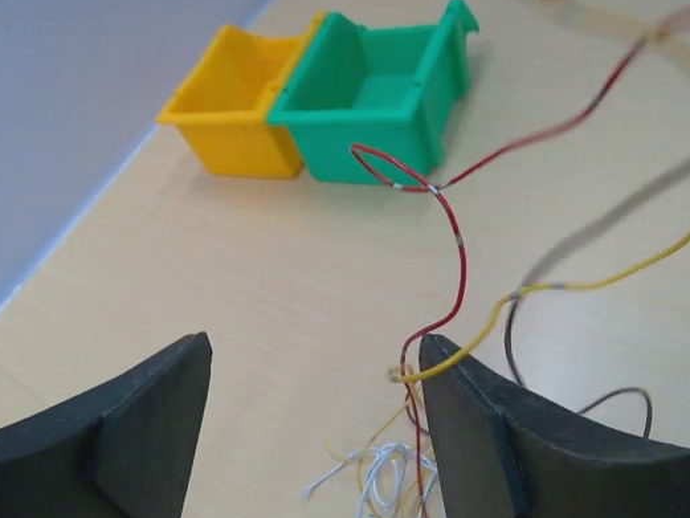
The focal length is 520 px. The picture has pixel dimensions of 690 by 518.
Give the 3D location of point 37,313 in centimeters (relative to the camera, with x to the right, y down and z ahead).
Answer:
(-29.1, 5.1, 47.9)

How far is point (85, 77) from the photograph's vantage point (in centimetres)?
52.8

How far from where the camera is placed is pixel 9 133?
0.481 m

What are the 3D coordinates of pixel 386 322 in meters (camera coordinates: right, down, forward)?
(0.028, 0.044, 0.359)

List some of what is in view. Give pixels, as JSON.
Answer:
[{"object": "yellow wire", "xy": [597, 284]}, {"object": "red wire", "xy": [462, 268]}]

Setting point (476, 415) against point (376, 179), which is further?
point (376, 179)

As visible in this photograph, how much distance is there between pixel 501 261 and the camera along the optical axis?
360mm

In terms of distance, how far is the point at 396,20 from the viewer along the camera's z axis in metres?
0.579

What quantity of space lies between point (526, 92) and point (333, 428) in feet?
1.063

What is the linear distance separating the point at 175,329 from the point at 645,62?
1.432ft

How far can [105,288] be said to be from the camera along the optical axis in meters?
0.470

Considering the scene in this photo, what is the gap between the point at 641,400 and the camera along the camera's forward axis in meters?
0.280

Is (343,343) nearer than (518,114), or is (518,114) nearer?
(343,343)

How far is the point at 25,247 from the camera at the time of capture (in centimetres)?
51.6

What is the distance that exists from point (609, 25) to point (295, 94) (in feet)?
0.935

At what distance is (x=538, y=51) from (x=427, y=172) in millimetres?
170

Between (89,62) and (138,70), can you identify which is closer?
(89,62)

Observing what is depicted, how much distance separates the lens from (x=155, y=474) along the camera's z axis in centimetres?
10.3
